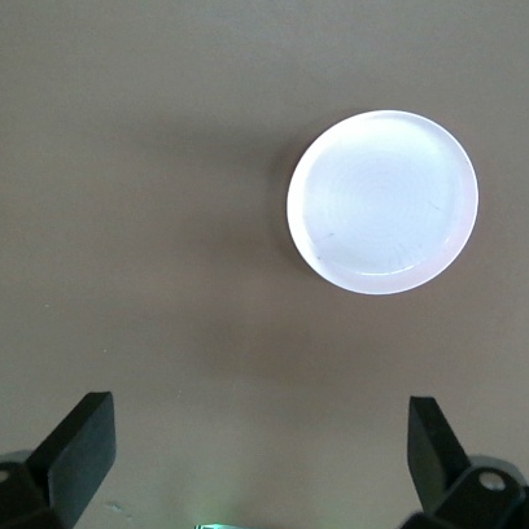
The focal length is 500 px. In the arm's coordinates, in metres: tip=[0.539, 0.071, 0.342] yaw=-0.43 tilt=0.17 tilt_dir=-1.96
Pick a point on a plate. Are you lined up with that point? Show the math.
Plate: pixel (383, 189)
Where the gripper would land: (281, 186)
Gap right in the image ≈ 0.100 m
Gap up in the image ≈ -0.004 m
Image right, in the arm's axes = (cos(yaw), sin(yaw)) = (cos(-0.43), sin(-0.43)) = (0.909, -0.417)
Image up, in the arm's axes = (-sin(yaw), cos(yaw)) = (0.417, 0.909)
Move = gap right × image right + gap up × image up = 0.100 × (0.909, -0.417) + (-0.004) × (0.417, 0.909) = (0.089, -0.045) m
New position = tip + move = (0.539, 0.071) + (0.089, -0.045) = (0.628, 0.026) m
Distance to move = √(0.089² + (-0.045)²) = 0.100 m
Lined up (within 0.02 m)? 0.100 ≥ 0.02, so no
